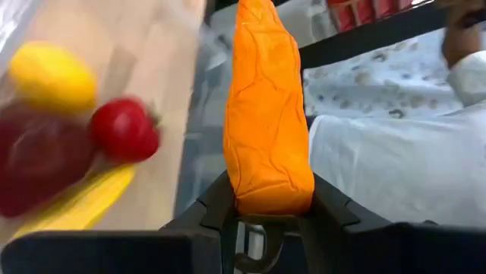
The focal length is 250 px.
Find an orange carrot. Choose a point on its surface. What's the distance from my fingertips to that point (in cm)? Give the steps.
Where the fingertips would meet: at (267, 182), depth ≈ 11.0 cm
Orange carrot: at (266, 114), depth ≈ 8.6 cm
Ahead = object depth − fingertip depth = 8.6 − 11.0 = -2.4 cm
Right of the fingertips ≈ -0.3 cm
Down from the fingertips ≈ -2.8 cm
Straight-line distance = √(ahead² + right² + down²) = √((-2.4)² + (-0.3)² + (-2.8)²) = 3.7 cm
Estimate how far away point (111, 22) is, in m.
0.302
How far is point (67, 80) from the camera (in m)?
0.210
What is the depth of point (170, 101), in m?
0.370
